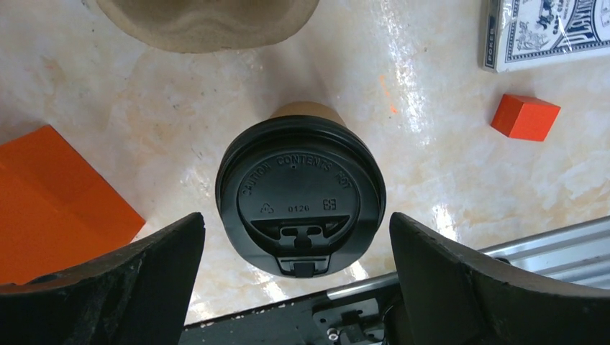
Width of the black lid greater than 4.8 centimeters? (yes/no)

yes

Now find how far the black lid at [301, 187] is from the small orange block at [526, 115]. Report lengths in cm. Leave out the unit.

16.5

